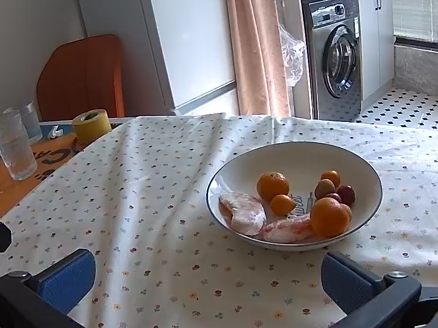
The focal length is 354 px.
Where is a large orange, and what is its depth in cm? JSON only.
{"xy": [330, 218], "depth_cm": 32.4}
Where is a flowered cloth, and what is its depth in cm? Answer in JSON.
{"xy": [149, 187], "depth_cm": 52.4}
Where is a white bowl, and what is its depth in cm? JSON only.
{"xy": [362, 163], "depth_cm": 41.4}
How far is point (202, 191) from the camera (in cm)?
48.4
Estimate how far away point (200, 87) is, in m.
1.30
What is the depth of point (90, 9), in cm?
133.4
